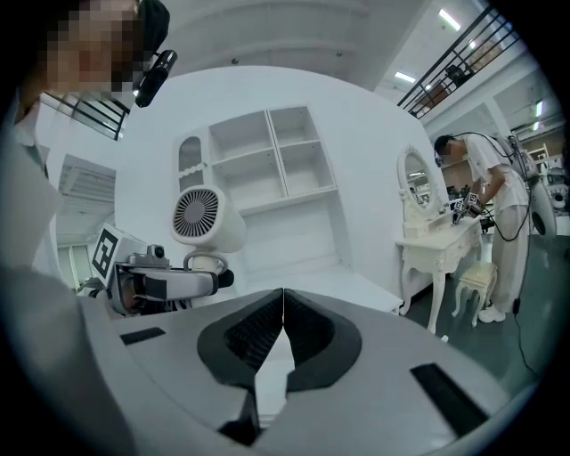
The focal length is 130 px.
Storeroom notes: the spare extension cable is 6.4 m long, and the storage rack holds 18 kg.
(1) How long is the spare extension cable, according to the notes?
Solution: The spare extension cable is 6.4 m long.
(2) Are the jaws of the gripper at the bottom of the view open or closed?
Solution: Closed at the tips
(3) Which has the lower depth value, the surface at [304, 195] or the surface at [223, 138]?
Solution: The surface at [304, 195].
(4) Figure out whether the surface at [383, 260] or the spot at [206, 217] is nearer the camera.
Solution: The spot at [206, 217].
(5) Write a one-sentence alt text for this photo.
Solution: A fisheye view past gripper jaws shows a white desk with shelves, and a person leaning over a dressing table on the right.
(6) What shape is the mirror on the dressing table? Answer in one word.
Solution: Oval
